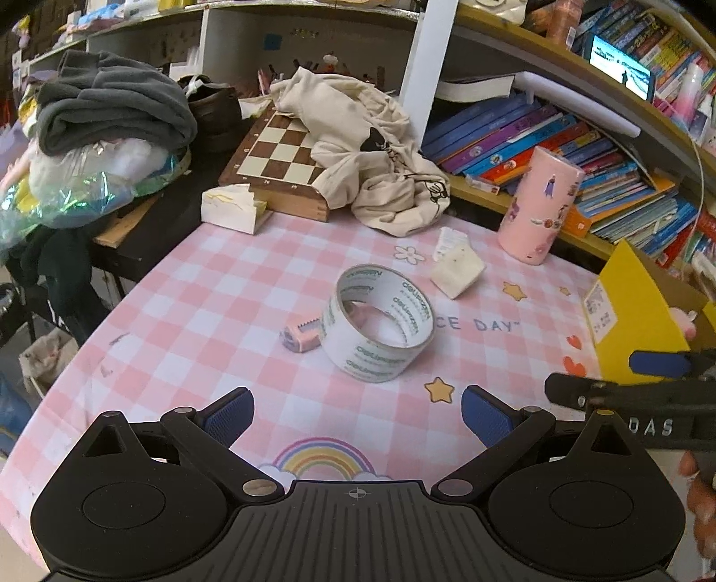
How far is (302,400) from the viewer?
0.236m

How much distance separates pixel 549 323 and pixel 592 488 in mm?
361

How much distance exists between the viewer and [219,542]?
0.142 ft

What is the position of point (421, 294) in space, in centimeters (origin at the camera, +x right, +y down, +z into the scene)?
(5.1, -1.3, 27.2)

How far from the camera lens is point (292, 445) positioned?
20.9 centimetres

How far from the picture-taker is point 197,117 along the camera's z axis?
36.5 cm

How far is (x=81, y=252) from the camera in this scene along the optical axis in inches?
10.92

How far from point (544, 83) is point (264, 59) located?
2.127ft

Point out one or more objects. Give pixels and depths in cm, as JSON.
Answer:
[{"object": "cream cloth bag", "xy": [372, 156], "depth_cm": 37.8}, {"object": "small pink eraser", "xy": [302, 336], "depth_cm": 26.1}, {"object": "pink checked mat", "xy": [233, 286], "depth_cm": 30.7}, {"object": "white block", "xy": [457, 266], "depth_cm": 34.2}, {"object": "tape roll", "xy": [381, 324], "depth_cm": 30.7}, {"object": "chessboard", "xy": [273, 156], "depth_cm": 39.5}]

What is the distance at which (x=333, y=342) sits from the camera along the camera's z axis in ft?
0.799

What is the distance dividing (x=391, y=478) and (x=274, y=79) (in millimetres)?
723

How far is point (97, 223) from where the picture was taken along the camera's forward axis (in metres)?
0.297

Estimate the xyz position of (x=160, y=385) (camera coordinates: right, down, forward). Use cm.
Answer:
(-15.0, 5.7, 21.7)

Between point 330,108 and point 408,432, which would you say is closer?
point 408,432

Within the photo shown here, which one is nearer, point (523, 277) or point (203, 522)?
point (203, 522)

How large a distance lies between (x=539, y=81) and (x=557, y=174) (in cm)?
14.1

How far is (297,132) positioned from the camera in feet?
1.352

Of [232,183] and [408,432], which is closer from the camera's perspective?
[408,432]
